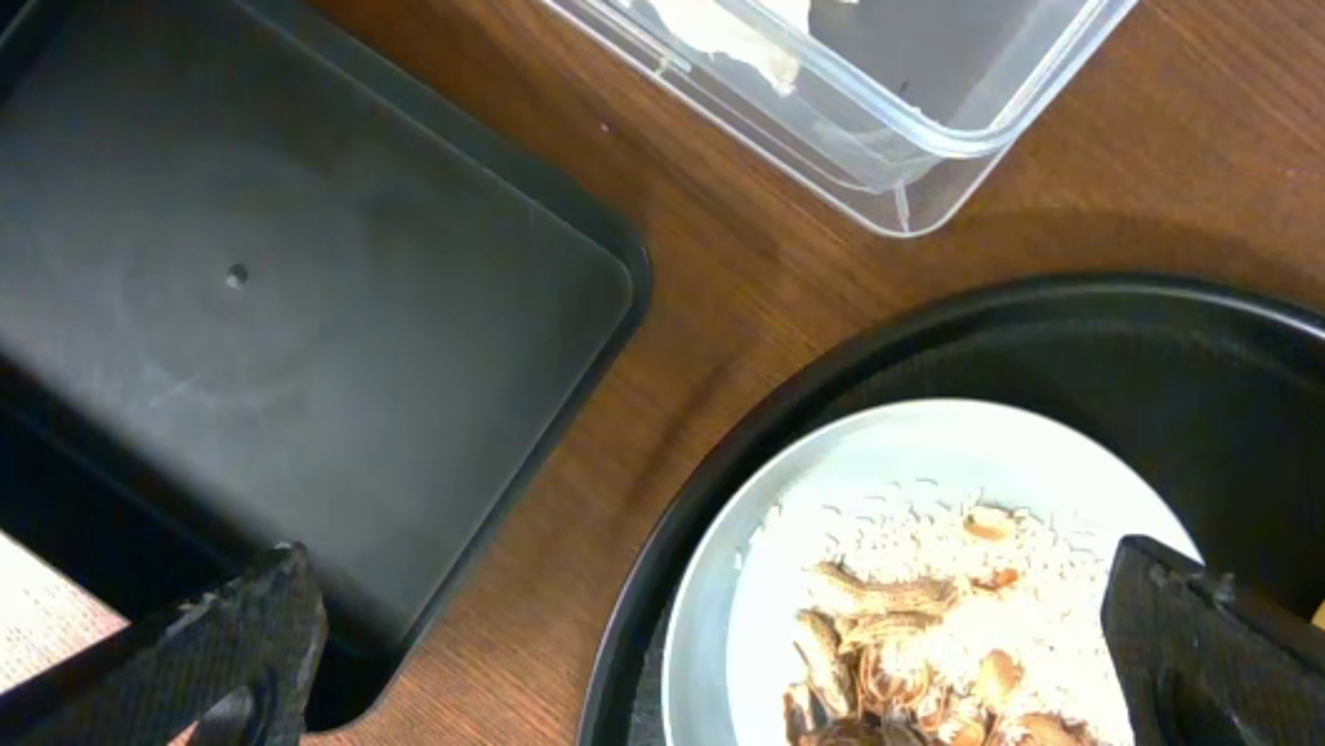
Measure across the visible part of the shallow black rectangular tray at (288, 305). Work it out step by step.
Physical size ≈ 19.6 cm
Edge pixels: (7, 529), (336, 28)
Size in the image = √((336 - 7)² + (529 - 28)²) = 599 px
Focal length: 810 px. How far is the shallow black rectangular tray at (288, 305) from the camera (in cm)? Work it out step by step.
Depth = focal length · physical size / size in the image = 810 · 19.6 / 599 = 26.5 cm
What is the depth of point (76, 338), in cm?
29.2
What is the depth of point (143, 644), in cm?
6.9
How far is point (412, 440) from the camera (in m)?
0.289
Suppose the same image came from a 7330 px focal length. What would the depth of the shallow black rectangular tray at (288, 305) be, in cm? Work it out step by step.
Depth = focal length · physical size / size in the image = 7330 · 19.6 / 599 = 239.8 cm
